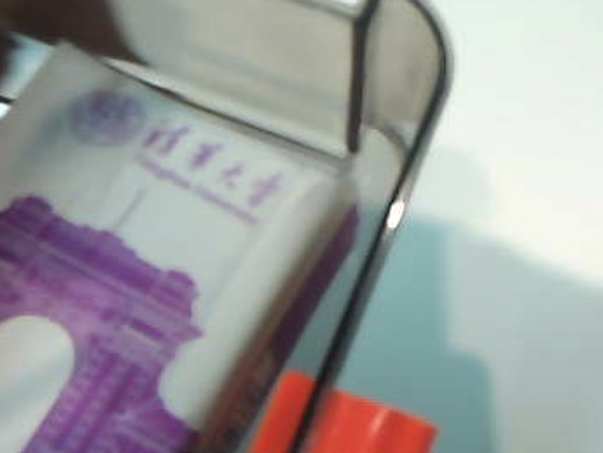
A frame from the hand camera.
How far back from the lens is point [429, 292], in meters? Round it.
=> approx. 0.25 meters
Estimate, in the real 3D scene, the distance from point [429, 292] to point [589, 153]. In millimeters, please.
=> approx. 76 millimeters
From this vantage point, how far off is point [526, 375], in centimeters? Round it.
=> approx. 23 centimeters
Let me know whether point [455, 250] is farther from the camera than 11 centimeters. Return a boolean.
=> true
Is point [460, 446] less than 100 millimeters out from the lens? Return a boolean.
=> false
